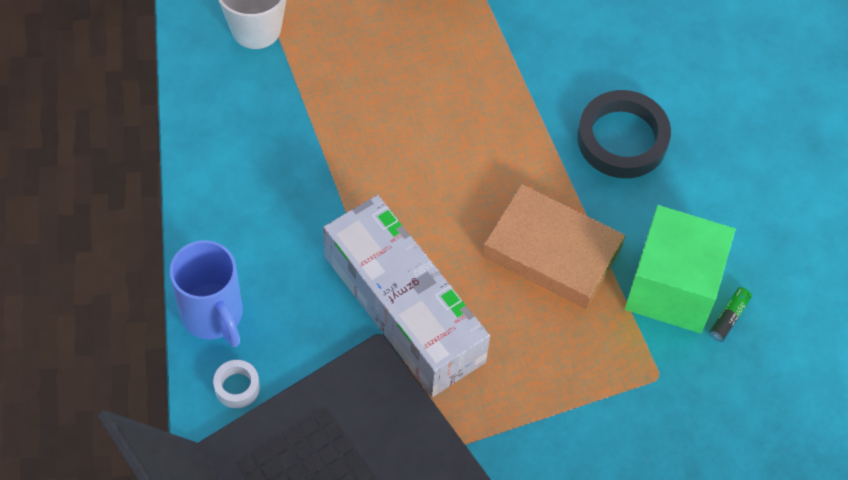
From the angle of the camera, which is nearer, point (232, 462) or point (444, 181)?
point (232, 462)

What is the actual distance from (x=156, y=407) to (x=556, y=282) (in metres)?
1.094

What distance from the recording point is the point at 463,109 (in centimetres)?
188.8

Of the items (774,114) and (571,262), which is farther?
(774,114)

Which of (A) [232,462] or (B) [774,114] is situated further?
(B) [774,114]

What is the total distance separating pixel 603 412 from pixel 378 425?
9.44 inches

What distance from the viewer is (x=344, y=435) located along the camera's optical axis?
5.520 ft

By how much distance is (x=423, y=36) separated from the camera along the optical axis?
1.935 metres

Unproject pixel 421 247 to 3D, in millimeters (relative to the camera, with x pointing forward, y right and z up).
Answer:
(1801, -3, -8)

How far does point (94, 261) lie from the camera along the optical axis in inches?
109.27

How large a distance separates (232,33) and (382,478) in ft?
1.905

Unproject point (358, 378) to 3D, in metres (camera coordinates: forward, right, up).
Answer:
(1.713, -0.069, -0.147)

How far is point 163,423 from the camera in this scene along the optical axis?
2640 millimetres

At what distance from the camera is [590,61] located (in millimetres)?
1927

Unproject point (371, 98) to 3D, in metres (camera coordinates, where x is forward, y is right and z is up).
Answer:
(1.892, -0.061, 0.166)

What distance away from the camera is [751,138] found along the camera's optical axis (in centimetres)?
188.3

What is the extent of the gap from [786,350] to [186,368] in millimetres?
648

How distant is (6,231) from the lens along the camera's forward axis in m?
2.798

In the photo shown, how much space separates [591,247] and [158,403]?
1110mm

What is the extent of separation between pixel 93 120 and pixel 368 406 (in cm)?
138.0

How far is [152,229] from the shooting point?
280.8 centimetres
